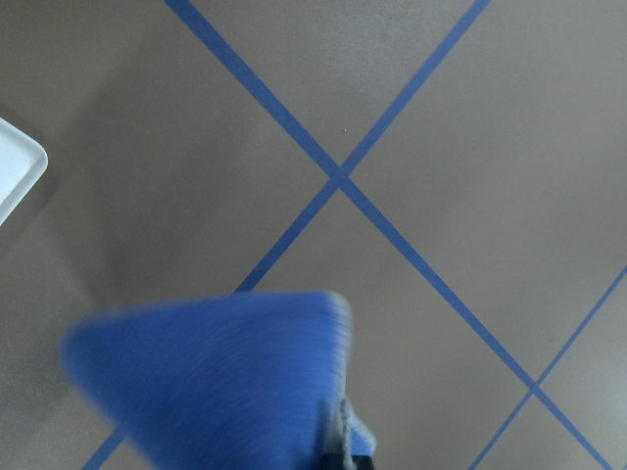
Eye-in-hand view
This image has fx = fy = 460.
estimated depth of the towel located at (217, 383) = 6 inches
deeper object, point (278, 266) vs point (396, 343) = point (396, 343)
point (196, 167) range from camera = 11 inches
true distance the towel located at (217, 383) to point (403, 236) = 9 inches
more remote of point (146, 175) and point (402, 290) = point (402, 290)
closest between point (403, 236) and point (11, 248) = point (11, 248)
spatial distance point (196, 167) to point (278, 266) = 4 inches
